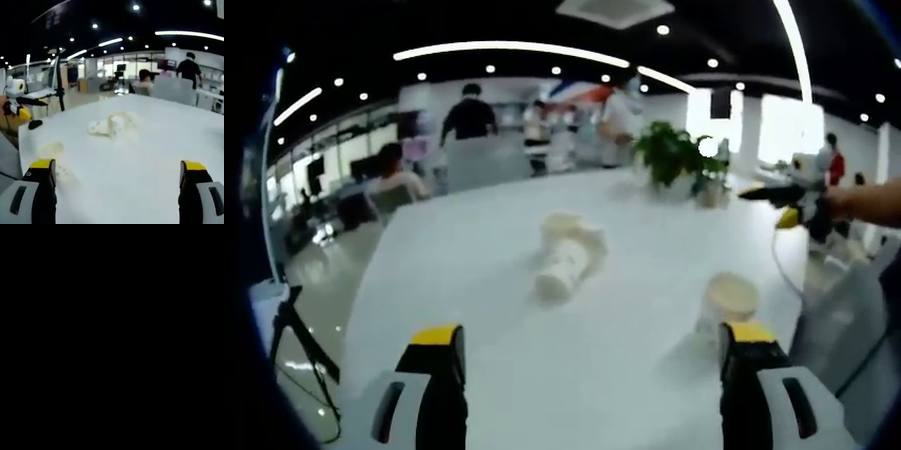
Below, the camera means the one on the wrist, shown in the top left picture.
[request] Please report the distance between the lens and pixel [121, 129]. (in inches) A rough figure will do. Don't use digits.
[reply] fifteen inches
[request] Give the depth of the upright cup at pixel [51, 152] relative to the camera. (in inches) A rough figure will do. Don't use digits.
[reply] eight inches
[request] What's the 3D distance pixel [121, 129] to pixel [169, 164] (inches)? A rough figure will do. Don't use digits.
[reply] eight inches
